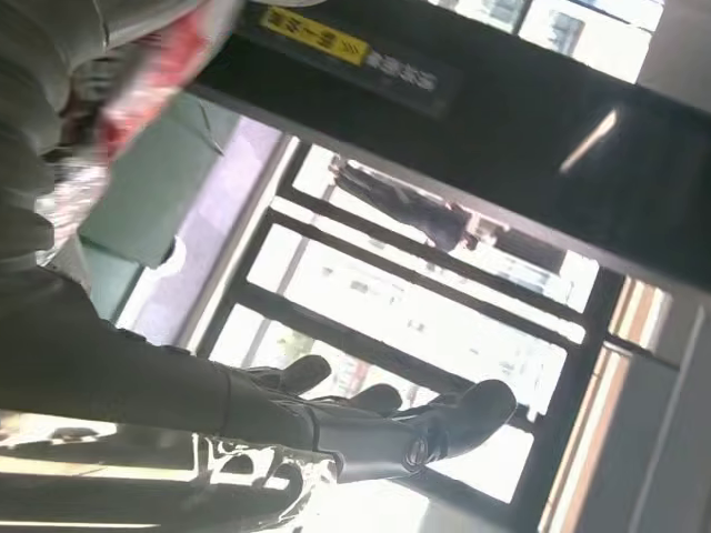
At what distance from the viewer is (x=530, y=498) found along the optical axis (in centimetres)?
223.3

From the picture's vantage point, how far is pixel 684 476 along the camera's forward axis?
6.891 feet

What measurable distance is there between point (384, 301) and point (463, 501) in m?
1.059

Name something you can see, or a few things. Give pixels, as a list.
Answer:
- package (150, 78)

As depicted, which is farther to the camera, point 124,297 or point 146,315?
point 146,315

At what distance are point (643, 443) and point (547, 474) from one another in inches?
19.56

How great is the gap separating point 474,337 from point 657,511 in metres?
1.130

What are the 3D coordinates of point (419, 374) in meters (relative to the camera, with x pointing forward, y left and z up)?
(2.439, -0.331, -0.557)

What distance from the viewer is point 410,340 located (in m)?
2.490

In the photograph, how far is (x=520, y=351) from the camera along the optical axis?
7.958 ft

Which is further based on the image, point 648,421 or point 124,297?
point 648,421

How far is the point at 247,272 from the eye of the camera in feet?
8.635

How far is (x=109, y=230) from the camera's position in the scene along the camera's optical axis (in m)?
0.572

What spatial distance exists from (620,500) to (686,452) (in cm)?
38.0

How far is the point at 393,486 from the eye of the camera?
7.638ft

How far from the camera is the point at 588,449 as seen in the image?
7.412ft

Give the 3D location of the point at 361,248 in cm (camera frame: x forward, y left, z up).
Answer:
(262.4, -3.7, 10.0)
